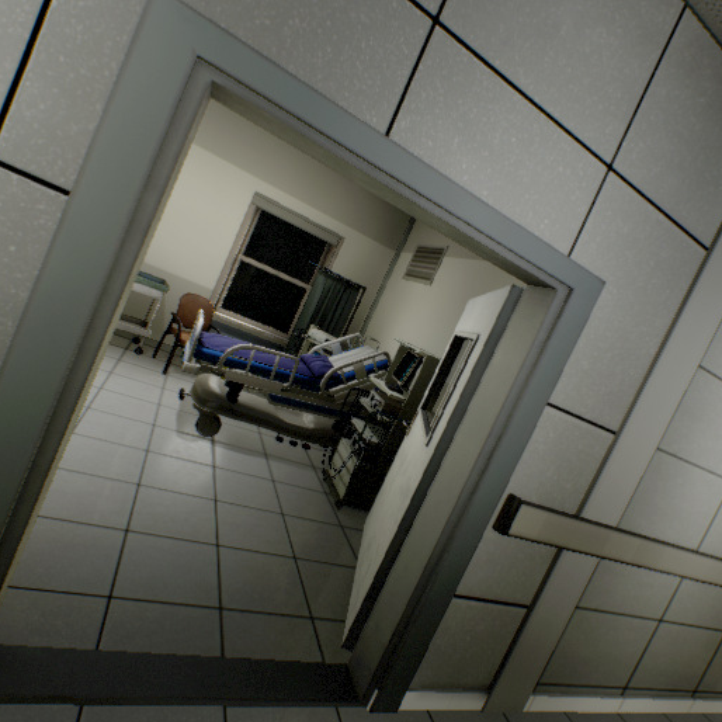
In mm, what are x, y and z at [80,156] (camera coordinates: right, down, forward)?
(-751, -554, 1248)

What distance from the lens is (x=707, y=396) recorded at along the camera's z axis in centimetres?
235

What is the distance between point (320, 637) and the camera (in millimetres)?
2405

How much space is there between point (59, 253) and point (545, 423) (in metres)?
1.93

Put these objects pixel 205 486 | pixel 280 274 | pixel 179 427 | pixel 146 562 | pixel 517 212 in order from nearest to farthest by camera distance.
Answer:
pixel 517 212
pixel 146 562
pixel 205 486
pixel 179 427
pixel 280 274

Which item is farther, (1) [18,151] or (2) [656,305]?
(2) [656,305]

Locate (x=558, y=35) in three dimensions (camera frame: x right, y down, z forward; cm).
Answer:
(73, -119, 157)

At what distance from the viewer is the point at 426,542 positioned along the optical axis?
6.72ft

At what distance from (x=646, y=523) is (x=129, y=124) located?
2978 millimetres

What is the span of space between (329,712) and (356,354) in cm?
326

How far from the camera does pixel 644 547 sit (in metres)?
2.43

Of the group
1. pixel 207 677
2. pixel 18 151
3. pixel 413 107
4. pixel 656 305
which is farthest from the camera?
pixel 656 305

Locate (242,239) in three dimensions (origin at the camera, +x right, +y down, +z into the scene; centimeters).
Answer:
(-157, -164, 611)

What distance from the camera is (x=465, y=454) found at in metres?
2.01

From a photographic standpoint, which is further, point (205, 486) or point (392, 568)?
point (205, 486)

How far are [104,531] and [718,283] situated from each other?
11.2ft

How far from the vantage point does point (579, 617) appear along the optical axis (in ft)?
8.10

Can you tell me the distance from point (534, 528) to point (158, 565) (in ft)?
6.27

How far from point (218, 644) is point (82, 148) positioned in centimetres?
205

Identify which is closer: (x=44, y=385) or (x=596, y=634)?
(x=44, y=385)

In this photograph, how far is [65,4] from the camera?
1.15 metres

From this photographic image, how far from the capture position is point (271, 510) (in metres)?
3.41

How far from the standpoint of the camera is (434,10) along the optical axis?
1419 mm
